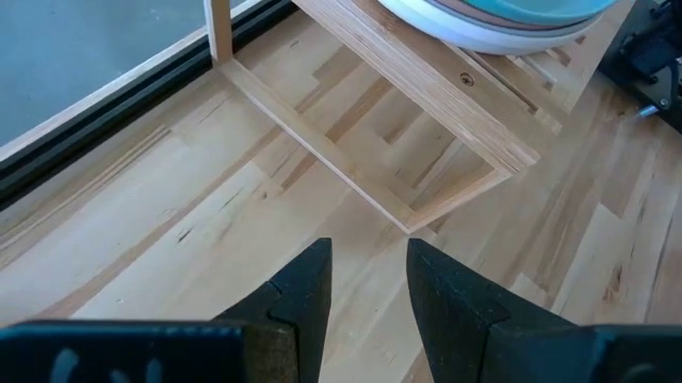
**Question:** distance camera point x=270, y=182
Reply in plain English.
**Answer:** The z-distance from the camera to point x=270, y=182 is 31.3 cm.

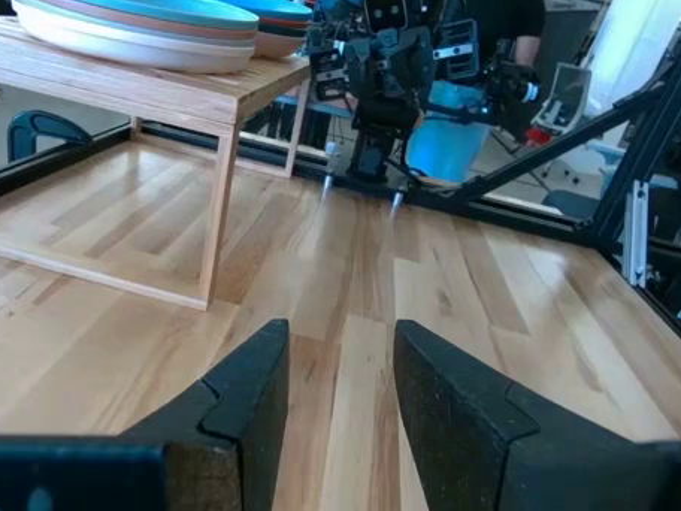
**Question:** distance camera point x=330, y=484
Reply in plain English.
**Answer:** The z-distance from the camera to point x=330, y=484 is 26.8 cm.

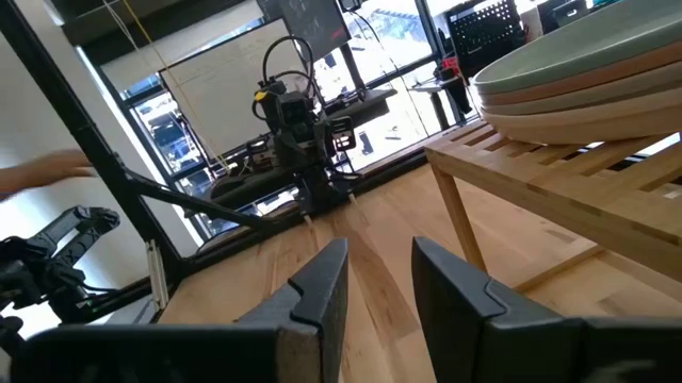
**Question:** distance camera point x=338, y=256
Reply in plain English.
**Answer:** The z-distance from the camera to point x=338, y=256 is 8.7 cm.

